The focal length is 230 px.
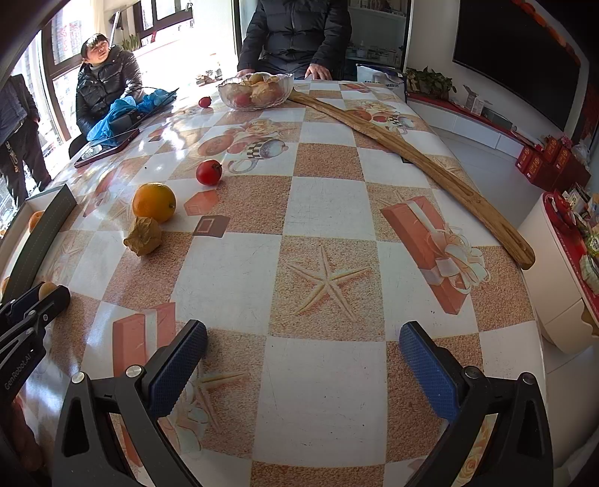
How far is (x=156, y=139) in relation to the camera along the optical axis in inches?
10.45

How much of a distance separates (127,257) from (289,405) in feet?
0.502

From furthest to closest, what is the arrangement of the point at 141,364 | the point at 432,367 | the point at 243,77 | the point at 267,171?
the point at 243,77, the point at 267,171, the point at 141,364, the point at 432,367

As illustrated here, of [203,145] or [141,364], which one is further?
[203,145]

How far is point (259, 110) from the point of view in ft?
0.982

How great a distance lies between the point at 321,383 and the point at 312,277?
0.194ft

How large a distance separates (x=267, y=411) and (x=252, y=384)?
1.5 cm

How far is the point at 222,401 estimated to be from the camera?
90mm

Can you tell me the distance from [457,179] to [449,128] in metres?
1.934

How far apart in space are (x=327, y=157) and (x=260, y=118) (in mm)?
143

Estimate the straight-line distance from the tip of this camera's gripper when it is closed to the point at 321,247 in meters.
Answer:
0.045

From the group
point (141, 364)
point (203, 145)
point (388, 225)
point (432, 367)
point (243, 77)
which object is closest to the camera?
point (432, 367)

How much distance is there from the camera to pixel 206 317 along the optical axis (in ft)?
0.381

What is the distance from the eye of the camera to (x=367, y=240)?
0.480 feet

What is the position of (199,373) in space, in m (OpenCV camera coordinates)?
(-0.052, 0.060, 0.098)

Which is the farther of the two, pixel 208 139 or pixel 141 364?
pixel 208 139

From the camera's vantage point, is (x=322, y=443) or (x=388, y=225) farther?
(x=388, y=225)

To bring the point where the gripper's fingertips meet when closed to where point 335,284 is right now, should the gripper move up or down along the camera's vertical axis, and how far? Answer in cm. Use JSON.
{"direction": "up", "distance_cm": 2.0}

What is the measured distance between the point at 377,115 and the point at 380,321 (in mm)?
304

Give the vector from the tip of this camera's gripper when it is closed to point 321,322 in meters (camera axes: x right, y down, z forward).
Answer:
(0.009, -0.002, -0.014)

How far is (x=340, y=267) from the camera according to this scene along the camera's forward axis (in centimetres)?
13.5

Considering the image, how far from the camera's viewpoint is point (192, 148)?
0.760 feet

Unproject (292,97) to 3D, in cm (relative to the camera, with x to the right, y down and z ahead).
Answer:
(-1.6, -26.3, 32.0)

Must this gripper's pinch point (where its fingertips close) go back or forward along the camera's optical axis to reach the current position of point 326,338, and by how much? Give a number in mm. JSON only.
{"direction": "back", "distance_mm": 19}

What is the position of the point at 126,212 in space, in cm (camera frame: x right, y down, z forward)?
(-16.5, -4.1, 16.9)

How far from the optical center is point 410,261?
13.7cm

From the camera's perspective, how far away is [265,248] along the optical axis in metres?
0.143
